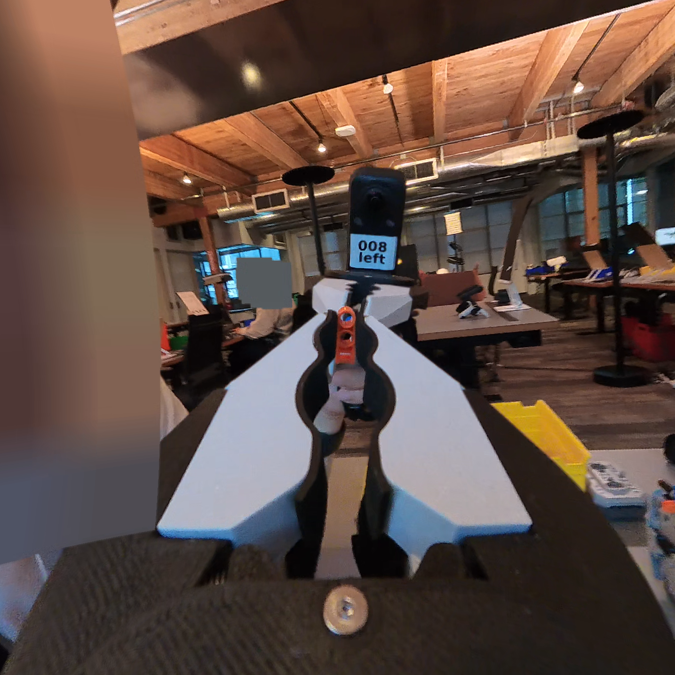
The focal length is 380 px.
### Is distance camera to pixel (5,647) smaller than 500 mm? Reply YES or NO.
YES

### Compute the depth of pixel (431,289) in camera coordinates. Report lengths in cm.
That's 284.9 cm.

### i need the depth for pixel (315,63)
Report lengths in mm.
It's 2735 mm away.

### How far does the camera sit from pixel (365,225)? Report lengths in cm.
31.0 cm or so.

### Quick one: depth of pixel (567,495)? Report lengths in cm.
Roughly 6.7 cm.

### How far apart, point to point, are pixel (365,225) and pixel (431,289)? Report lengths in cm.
264.5 cm or so.

